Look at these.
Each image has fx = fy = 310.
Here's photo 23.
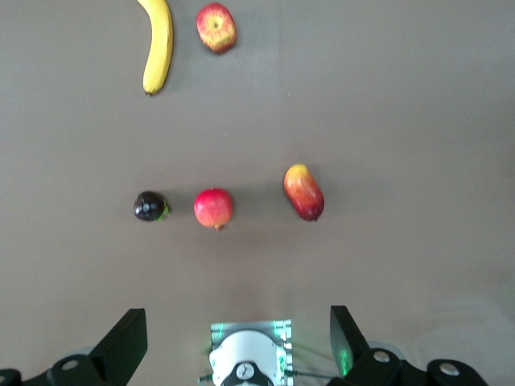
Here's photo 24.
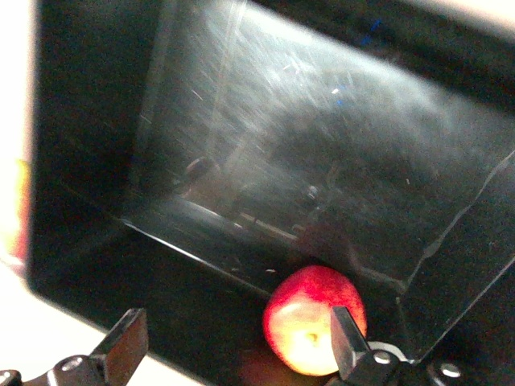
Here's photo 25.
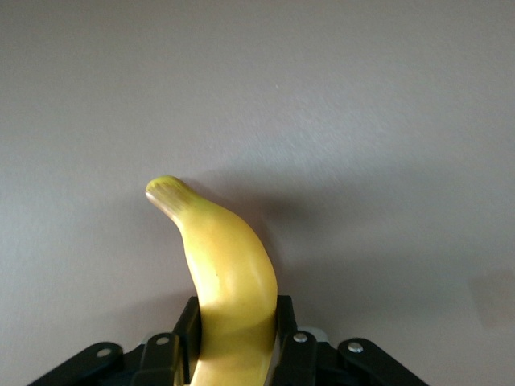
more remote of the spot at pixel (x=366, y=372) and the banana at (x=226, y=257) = banana at (x=226, y=257)
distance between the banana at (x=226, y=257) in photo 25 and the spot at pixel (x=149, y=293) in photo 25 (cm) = 6.8
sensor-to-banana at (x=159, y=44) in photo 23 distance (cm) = 54.5
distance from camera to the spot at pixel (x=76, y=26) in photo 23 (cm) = 56.7
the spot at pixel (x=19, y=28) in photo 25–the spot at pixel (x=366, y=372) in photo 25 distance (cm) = 23.6
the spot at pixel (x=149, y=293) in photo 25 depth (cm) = 17.9
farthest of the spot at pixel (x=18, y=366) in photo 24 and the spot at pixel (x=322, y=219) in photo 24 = spot at pixel (x=18, y=366) in photo 24
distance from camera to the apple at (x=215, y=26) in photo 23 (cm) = 54.1
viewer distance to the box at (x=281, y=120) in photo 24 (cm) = 23.4
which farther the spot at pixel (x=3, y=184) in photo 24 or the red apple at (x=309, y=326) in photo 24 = spot at pixel (x=3, y=184) in photo 24
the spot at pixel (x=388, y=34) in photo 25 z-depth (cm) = 15.9
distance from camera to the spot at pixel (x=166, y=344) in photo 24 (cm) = 23.3
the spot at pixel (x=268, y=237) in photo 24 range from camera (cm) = 27.8
